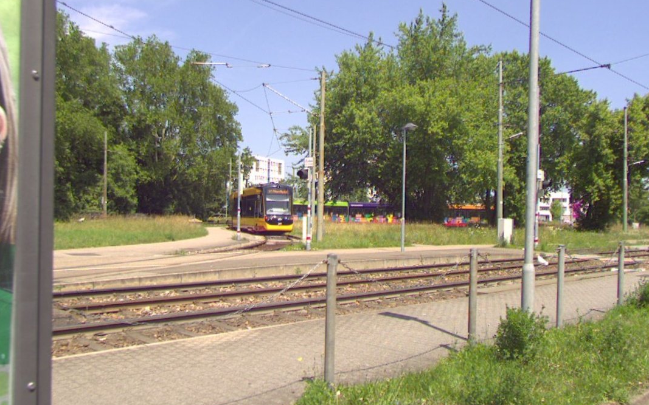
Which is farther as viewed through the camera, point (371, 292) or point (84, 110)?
point (84, 110)

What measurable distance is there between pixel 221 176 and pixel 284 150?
533 inches

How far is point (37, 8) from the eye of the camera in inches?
79.2

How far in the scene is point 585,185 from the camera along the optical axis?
2327 inches

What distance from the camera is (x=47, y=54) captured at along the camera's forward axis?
6.83 ft

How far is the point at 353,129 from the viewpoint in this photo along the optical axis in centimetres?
5741

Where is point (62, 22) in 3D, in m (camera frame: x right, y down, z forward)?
(-0.96, -0.64, 2.16)

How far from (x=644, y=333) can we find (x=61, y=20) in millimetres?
6926

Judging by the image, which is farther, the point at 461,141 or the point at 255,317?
the point at 461,141

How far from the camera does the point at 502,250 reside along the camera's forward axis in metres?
23.9

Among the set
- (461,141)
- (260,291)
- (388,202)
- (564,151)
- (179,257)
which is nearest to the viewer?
(260,291)

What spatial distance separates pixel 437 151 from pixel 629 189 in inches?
627

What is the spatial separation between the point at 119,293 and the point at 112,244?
11836 millimetres

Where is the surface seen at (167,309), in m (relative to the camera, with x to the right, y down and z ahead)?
(-2.48, 1.63, 9.25)

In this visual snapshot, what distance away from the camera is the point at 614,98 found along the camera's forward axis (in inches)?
2188

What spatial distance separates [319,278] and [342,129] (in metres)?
44.0

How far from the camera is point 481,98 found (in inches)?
2535

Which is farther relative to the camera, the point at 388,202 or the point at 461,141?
the point at 388,202

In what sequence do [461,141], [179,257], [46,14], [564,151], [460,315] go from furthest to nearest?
[564,151] → [461,141] → [179,257] → [460,315] → [46,14]

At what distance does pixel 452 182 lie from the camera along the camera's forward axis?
58.2 meters

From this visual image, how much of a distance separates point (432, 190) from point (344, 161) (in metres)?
10.3

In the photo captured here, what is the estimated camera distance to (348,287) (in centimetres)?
1286

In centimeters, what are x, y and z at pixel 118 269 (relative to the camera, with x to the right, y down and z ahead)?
(-473, 150, 1345)
